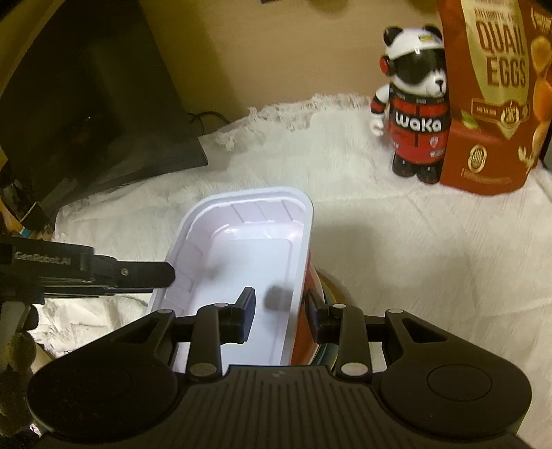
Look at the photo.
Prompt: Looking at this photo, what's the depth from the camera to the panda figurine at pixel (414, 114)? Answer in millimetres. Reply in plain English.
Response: The panda figurine at pixel (414, 114) is at a depth of 275 millimetres.

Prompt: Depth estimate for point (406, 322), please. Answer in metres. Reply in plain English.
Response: Point (406, 322) lies at roughly 0.076 metres from the camera.

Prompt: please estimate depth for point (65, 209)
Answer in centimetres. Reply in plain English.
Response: The range from the camera to point (65, 209) is 60.2 centimetres.

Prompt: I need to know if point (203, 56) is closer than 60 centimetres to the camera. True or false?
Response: True

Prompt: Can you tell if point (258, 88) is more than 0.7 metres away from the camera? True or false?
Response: False

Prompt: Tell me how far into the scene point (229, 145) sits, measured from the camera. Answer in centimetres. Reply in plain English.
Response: Point (229, 145) has a depth from the camera of 44.1 centimetres.

